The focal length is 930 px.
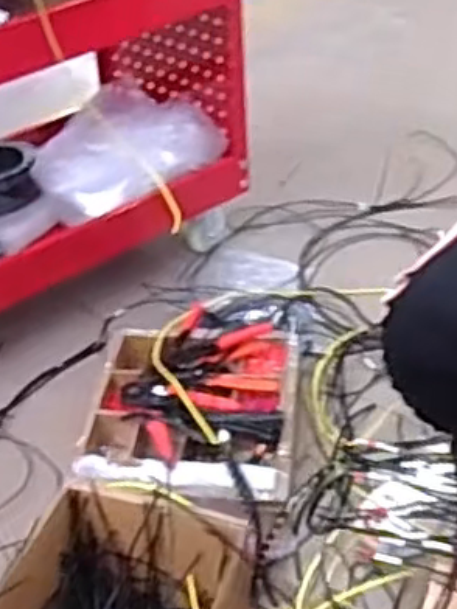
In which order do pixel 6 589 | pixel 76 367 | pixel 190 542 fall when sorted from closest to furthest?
pixel 6 589, pixel 190 542, pixel 76 367

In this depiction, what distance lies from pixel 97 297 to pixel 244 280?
25.5 centimetres

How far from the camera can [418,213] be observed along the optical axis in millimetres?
1832

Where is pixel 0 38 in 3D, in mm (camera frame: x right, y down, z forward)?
(-313, -366, 1242)

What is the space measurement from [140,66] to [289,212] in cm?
40.0

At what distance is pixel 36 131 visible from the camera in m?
1.774

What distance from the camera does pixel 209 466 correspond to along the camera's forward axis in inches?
45.41

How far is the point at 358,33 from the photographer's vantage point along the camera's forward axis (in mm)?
2737

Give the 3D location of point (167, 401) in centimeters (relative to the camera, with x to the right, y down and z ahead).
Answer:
(-8.2, 12.6, 120.5)

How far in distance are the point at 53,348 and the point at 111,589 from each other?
62.6 cm

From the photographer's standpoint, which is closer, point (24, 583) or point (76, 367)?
point (24, 583)

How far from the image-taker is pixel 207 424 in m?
1.180

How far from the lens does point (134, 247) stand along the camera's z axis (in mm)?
1559

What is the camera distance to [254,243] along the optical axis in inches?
68.17

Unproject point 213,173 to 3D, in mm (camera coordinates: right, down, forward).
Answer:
(-28, -226, 1600)

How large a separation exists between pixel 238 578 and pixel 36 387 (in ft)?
2.102

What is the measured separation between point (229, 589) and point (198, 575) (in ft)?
0.308

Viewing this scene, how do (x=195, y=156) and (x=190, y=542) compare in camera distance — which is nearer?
(x=190, y=542)

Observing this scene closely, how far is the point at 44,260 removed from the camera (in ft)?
4.827

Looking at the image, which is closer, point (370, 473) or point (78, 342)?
point (370, 473)

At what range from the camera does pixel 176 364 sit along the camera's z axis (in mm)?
1325

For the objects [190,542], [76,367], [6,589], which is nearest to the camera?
[6,589]

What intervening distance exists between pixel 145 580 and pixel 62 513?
124 mm
